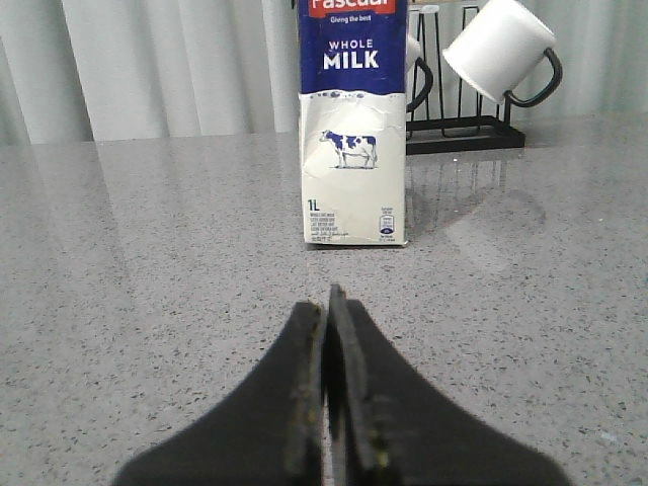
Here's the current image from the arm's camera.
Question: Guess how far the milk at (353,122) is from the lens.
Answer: about 33.3 centimeters

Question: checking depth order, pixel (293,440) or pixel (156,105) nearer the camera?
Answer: pixel (293,440)

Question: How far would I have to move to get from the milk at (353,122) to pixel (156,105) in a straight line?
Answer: about 55.9 centimeters

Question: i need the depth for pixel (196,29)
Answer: about 73.5 centimeters

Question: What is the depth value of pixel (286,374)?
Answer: about 8.3 centimeters

